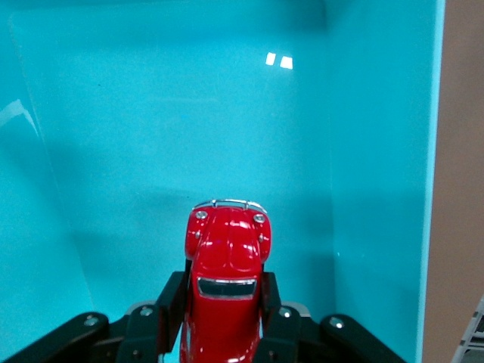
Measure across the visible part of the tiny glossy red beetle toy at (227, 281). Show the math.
Actual size ≈ 3.3 cm
Edge pixels: (189, 280), (260, 283)
Size in the image = sqrt((260 - 189)^2 + (283 - 280)^2) = 71 px
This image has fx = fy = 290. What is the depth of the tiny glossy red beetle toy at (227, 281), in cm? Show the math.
Depth = focal length * actual size / size in the image = 290 * 3.3 / 71 = 13.5 cm
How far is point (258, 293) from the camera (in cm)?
13.8
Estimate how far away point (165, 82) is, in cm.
21.5
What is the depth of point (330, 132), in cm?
24.6
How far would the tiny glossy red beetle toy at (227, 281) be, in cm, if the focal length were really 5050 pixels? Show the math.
Depth = focal length * actual size / size in the image = 5050 * 3.3 / 71 = 234.7 cm
